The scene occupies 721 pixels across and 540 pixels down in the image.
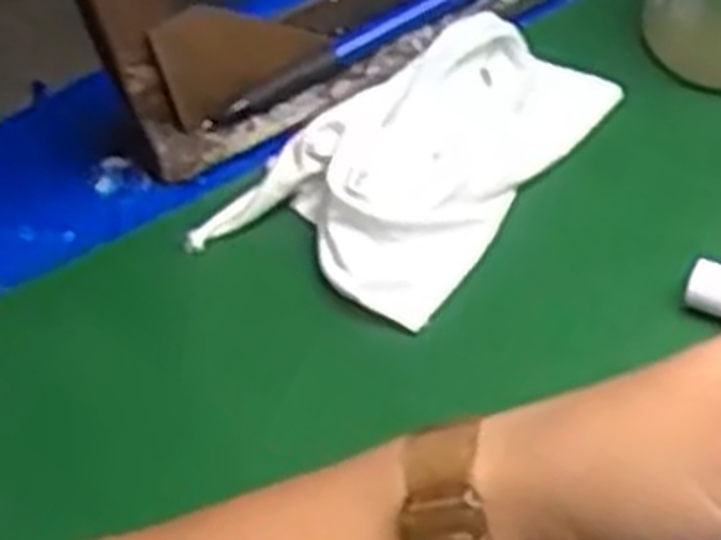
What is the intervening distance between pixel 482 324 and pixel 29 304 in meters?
0.145

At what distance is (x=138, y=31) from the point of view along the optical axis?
0.448m

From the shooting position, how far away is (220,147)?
47.4 centimetres

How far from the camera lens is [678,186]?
43.9 centimetres

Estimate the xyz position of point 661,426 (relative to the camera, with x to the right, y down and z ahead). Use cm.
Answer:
(6.0, 3.1, 26.2)

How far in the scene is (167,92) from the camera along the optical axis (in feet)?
1.527

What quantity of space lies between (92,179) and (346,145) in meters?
0.095

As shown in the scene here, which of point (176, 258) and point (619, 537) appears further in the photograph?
point (176, 258)

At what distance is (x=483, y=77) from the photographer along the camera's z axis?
0.452 metres

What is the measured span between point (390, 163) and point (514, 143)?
0.044 metres

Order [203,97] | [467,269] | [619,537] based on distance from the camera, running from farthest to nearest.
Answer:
[203,97] > [467,269] > [619,537]

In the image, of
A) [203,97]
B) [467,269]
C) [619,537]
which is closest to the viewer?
[619,537]

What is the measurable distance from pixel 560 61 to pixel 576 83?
1.6cm

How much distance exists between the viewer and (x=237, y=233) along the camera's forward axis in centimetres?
44.1

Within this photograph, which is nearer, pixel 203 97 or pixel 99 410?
pixel 99 410

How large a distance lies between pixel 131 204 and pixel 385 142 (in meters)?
0.093

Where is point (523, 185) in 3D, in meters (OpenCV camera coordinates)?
(0.054, -0.028, 0.439)

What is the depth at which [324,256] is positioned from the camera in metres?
0.425

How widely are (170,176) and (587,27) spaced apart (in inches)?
6.25

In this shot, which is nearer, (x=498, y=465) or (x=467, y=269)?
(x=498, y=465)

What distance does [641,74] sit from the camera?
46.5 centimetres

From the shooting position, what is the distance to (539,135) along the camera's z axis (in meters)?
0.445

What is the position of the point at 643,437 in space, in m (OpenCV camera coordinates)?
(0.056, 0.033, 0.264)
